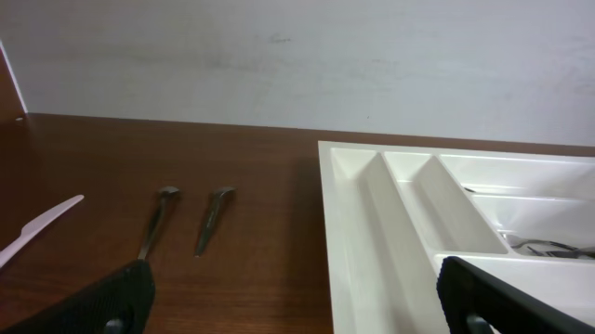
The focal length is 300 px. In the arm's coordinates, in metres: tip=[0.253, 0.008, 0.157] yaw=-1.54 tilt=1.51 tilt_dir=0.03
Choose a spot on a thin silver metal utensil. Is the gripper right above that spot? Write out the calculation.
Thin silver metal utensil: at (221, 191)
Spot straight below the gripper: below the picture
Gap right in the picture ≈ -0.096 m
Gap up in the picture ≈ 0.280 m
Picture right, in the arm's axes = (cos(yaw), sin(yaw)) = (cos(-1.54), sin(-1.54)) = (0.031, -1.000)
Picture up, in the arm's axes = (-sin(yaw), cos(yaw)) = (1.000, 0.031)
Move = gap right × picture right + gap up × picture up = -0.096 × (0.031, -1.000) + 0.280 × (1.000, 0.031) = (0.277, 0.105) m
Goal = tip + move = (0.253, 0.008) + (0.277, 0.105) = (0.530, 0.113) m
Length of the move = √(0.277² + 0.105²) = 0.296 m
Lined up (within 0.02 m)? 0.296 ≥ 0.02, so no
